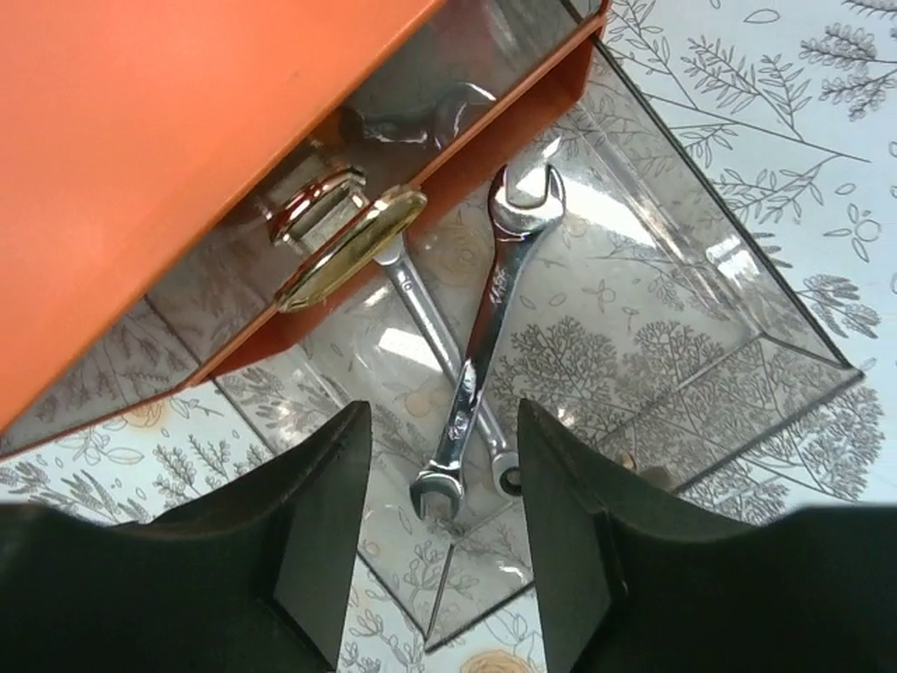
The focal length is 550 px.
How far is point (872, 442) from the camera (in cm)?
21.5
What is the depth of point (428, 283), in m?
0.233
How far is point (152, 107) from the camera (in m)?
0.088
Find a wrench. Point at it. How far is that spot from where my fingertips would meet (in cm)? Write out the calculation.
Where the fingertips would meet: at (443, 413), depth ≈ 14.9 cm
Wrench: at (519, 225), depth ≈ 21.8 cm
Ahead = object depth − fingertip depth = 21.8 − 14.9 = 6.9 cm
Right of the fingertips ≈ 2.9 cm
Down from the fingertips ≈ -6.6 cm
Straight-line distance = √(ahead² + right² + down²) = √(6.9² + 2.9² + (-6.6)²) = 10.0 cm
